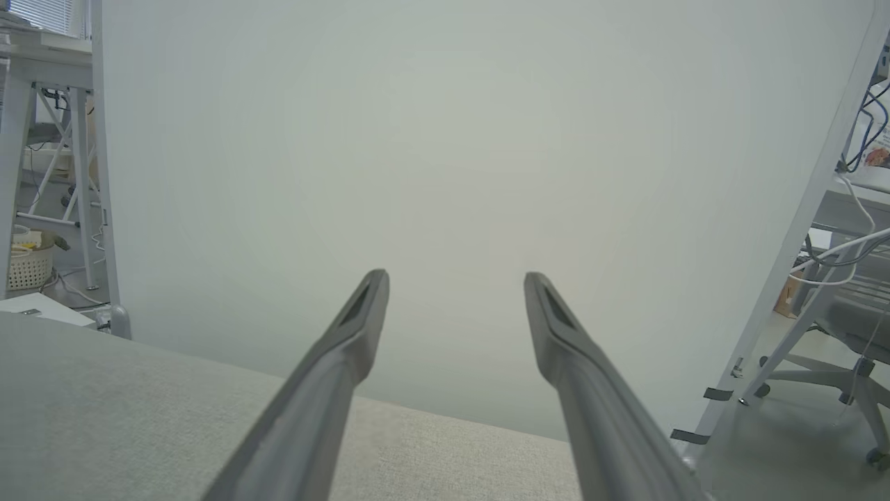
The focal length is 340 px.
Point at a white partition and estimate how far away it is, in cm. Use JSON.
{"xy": [452, 139], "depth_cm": 52.7}
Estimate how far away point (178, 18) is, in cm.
55.8
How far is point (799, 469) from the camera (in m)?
1.03
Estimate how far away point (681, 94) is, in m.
0.46
